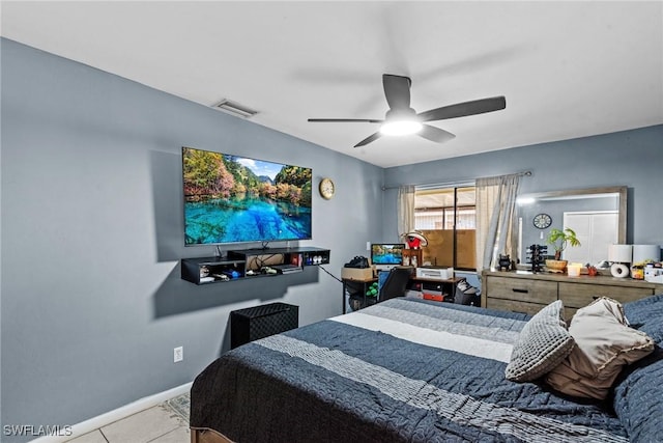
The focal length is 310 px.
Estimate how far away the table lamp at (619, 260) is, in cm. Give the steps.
Endpoints: (620, 244), (620, 278)
Physical size ≈ 33.8 cm
Size in the image = 278 - 244 = 34 px
Depth = focal length · physical size / size in the image = 310 · 33.8 / 34 = 308.2 cm
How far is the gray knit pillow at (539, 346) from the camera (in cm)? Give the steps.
Endpoints: (506, 379), (564, 321)
Physical size ≈ 34.1 cm
Size in the image = √((564 - 506)² + (379 - 321)²) = 82 px
Depth = focal length · physical size / size in the image = 310 · 34.1 / 82 = 128.9 cm
